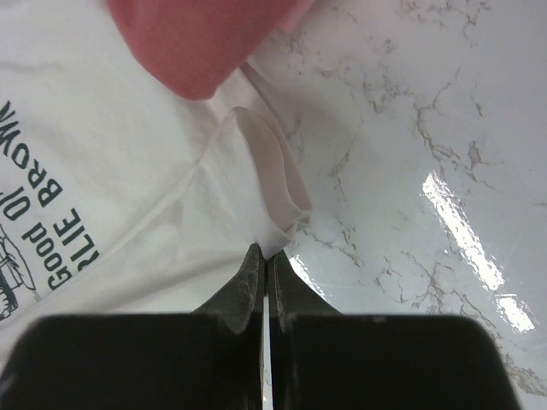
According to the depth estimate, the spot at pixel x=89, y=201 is 24.8 cm from the camera.
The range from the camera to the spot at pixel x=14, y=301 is 29.3 cm.
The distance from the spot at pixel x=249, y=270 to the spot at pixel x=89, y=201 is 19.1 cm.
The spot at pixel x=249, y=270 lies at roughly 10.9 cm from the camera.
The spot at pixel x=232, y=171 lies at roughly 15.6 cm from the camera.
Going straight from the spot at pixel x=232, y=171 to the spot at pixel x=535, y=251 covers 15.2 cm.
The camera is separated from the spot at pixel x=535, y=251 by 16.0 cm.
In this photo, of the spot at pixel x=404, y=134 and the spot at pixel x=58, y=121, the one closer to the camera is the spot at pixel x=404, y=134.
